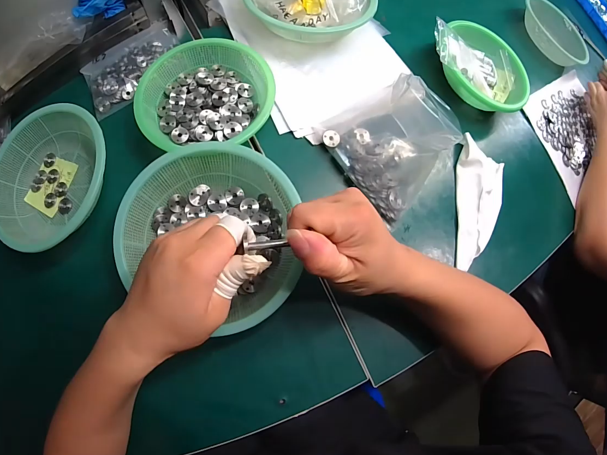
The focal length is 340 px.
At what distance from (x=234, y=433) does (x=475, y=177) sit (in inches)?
17.16

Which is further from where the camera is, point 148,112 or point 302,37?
point 302,37

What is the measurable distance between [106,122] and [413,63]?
452 mm

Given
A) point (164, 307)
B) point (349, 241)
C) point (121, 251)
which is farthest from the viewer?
point (121, 251)

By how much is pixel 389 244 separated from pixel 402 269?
3.7 cm

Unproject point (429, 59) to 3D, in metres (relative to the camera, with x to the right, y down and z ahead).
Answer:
(0.200, -0.249, 0.439)

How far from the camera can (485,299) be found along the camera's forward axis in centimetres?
30.0

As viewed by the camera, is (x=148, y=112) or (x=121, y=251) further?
(x=148, y=112)

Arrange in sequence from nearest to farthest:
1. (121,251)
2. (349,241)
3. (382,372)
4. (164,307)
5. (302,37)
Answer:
1. (164,307)
2. (349,241)
3. (121,251)
4. (382,372)
5. (302,37)

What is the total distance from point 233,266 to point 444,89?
41.6 centimetres

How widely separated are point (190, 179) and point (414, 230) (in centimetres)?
27.2

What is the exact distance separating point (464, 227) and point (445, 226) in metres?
0.029

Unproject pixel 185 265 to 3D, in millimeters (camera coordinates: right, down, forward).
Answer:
(-77, 26, 209)

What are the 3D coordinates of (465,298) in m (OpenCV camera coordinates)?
(0.158, 0.068, 0.291)

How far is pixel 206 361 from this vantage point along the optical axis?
13.25 inches

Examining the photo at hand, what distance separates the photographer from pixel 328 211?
24.2cm

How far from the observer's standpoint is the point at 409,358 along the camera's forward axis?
359mm

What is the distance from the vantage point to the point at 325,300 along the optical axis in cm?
36.6

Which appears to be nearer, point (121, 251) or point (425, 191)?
point (121, 251)

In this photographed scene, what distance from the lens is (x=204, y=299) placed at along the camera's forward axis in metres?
0.219

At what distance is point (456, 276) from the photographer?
12.13 inches

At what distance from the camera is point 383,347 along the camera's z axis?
359 mm

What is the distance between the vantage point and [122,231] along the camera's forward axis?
0.298m
